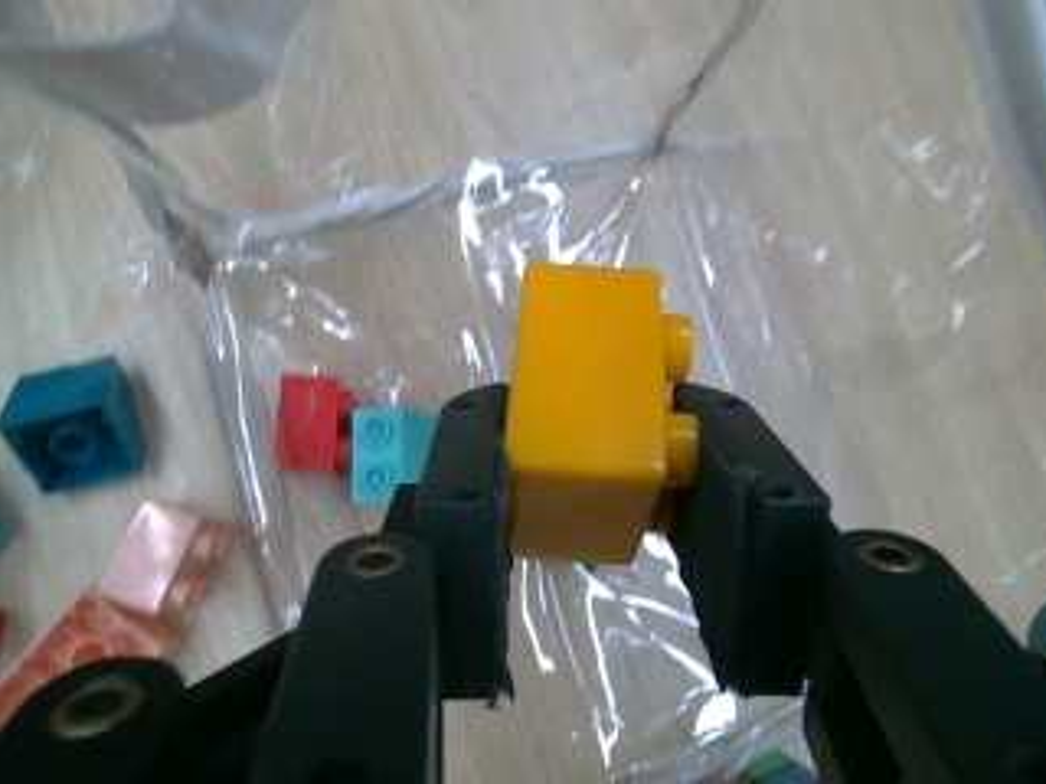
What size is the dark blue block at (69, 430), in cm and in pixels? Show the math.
Physical size ≈ 3.9 cm
Edges: (54, 369), (83, 483)
Size in pixels = √((83 - 54)² + (483 - 369)²) = 118 px
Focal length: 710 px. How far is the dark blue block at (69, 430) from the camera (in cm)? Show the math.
Depth = focal length × physical size / size in pixels = 710 × 3.9 / 118 = 23.5 cm
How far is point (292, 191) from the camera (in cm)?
27.7
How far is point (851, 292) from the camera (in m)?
0.31
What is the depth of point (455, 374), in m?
0.27
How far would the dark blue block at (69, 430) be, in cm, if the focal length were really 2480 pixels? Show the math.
Depth = focal length × physical size / size in pixels = 2480 × 3.9 / 118 = 82.0 cm
